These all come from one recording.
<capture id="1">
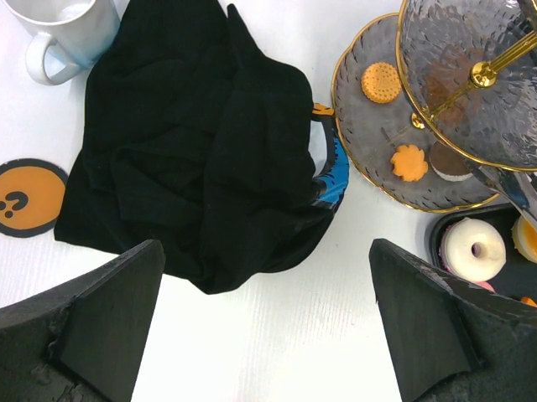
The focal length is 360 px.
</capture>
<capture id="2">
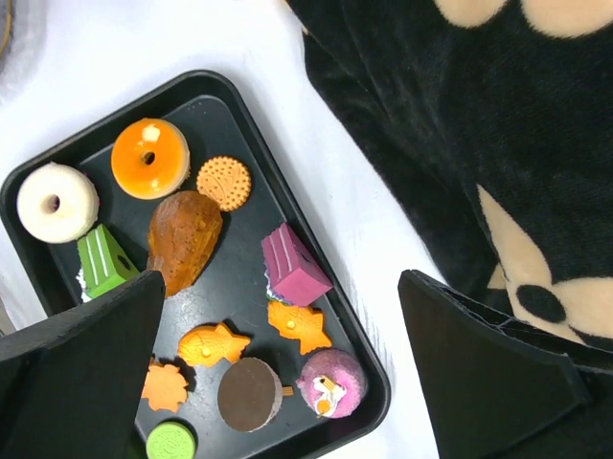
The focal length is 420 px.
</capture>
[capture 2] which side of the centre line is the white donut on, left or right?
Left
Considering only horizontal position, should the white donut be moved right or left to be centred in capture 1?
Left
